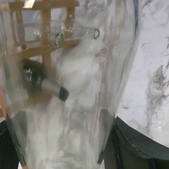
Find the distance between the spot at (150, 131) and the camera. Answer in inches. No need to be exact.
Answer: 13 in.
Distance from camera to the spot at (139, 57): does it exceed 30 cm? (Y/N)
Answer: Y
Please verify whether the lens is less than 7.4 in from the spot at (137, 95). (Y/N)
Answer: N
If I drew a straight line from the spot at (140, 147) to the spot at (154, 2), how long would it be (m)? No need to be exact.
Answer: roughly 0.47 m
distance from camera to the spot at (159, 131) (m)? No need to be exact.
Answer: Close to 0.33 m.
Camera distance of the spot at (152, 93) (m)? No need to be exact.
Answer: I'd say 0.37 m.
